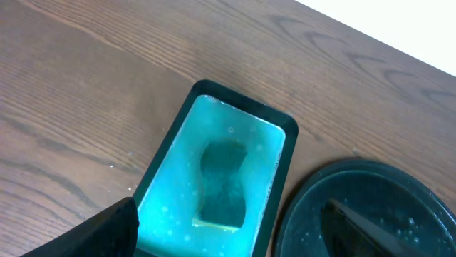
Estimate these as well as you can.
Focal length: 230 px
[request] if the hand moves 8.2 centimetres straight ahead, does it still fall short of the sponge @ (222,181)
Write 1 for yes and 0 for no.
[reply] 1
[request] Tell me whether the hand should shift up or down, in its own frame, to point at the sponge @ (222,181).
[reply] down
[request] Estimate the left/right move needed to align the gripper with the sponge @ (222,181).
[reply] left 1.0 centimetres
